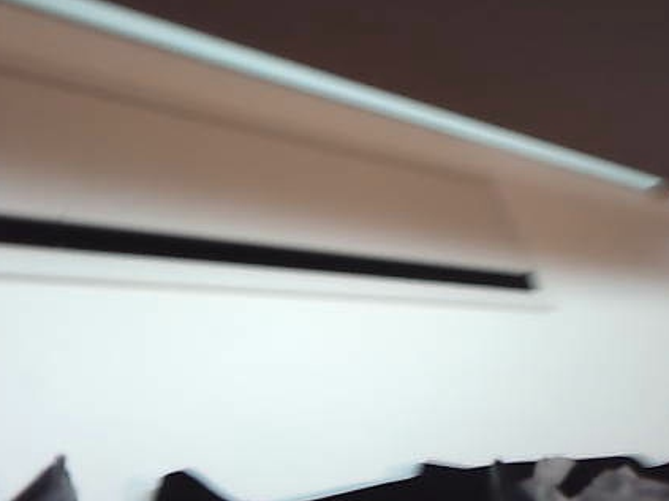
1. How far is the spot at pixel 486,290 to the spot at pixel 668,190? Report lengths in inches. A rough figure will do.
Approximately 17 inches.
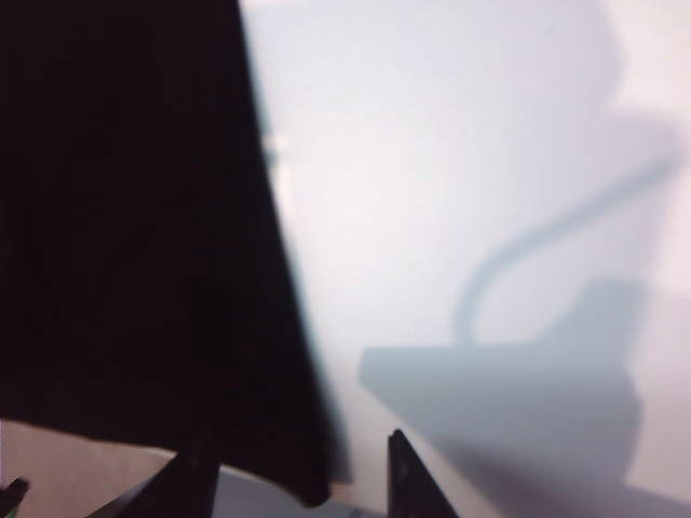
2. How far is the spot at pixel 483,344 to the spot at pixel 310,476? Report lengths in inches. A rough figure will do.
Approximately 3 inches.
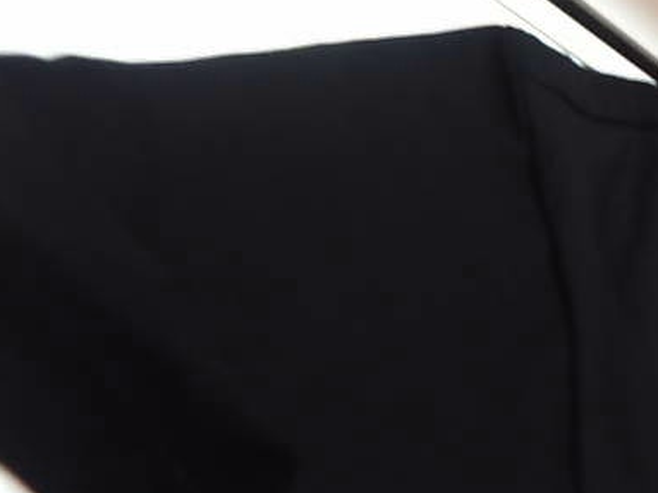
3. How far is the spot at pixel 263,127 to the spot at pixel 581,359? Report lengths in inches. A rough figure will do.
Approximately 4 inches.
